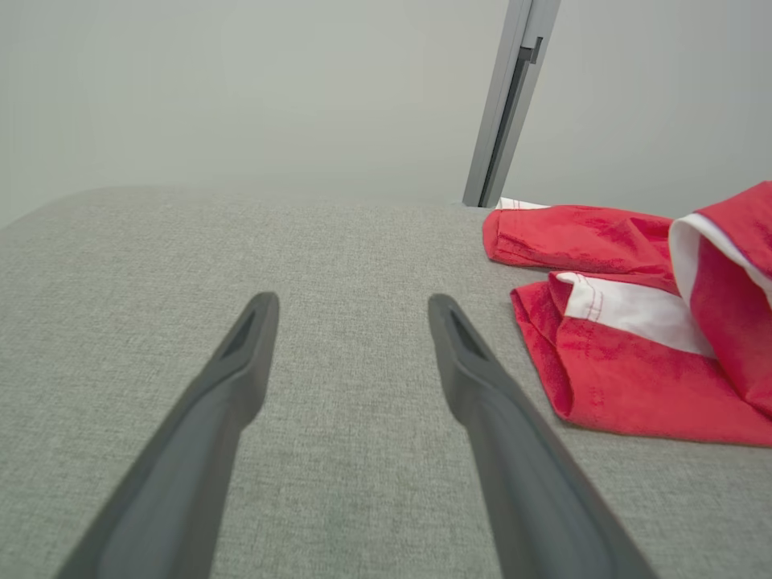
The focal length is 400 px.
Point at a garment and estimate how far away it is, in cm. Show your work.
Pixel: (697, 310)
Endpoints: (682, 218), (710, 440)
Size in the image = sqrt((710 - 682)^2 + (440 - 218)^2) = 224 px
True size ≈ 11.1 cm
Distance = focal length * true size / size in the image = 400 * 11.1 / 224 = 19.8 cm
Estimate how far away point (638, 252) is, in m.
0.278
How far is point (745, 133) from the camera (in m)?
0.590
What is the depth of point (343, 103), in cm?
61.0
